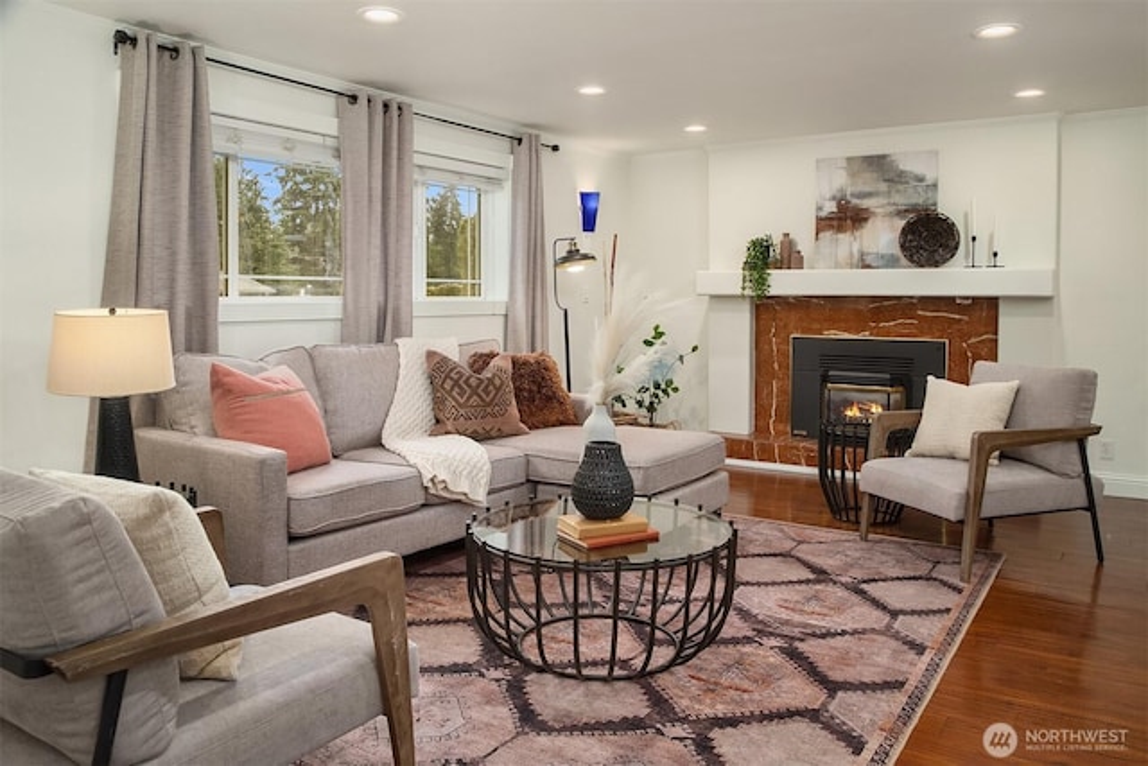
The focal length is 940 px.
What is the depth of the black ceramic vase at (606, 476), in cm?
280.5
